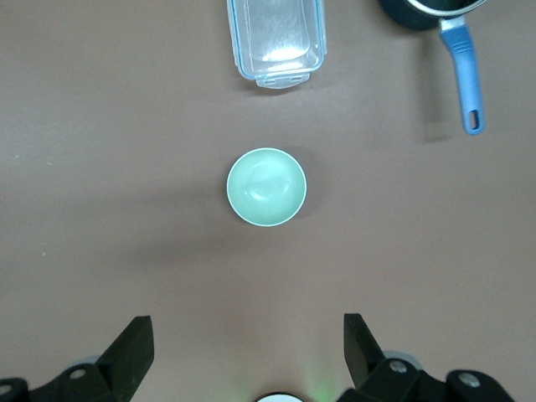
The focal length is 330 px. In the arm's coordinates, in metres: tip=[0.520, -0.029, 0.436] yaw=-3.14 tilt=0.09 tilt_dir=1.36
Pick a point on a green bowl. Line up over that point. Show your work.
Green bowl: pixel (266, 183)
Where the gripper would land: (266, 187)
Gap right in the image ~ 0.001 m
Gap up in the image ~ 0.007 m
Image right, in the arm's axes = (cos(yaw), sin(yaw)) = (cos(-3.14), sin(-3.14)) = (-1.000, -0.002)
Image up, in the arm's axes = (-sin(yaw), cos(yaw)) = (0.002, -1.000)
Move = gap right * image right + gap up * image up = 0.001 * (-1.000, -0.002) + 0.007 * (0.002, -1.000) = (-0.001, -0.007) m
Target = tip + move = (0.520, -0.029) + (-0.001, -0.007) = (0.519, -0.036) m
Distance to move = sqrt((-0.001)**2 + (-0.007)**2) = 0.007 m
Already lined up (within 0.02 m)? 0.007 < 0.02, so yes
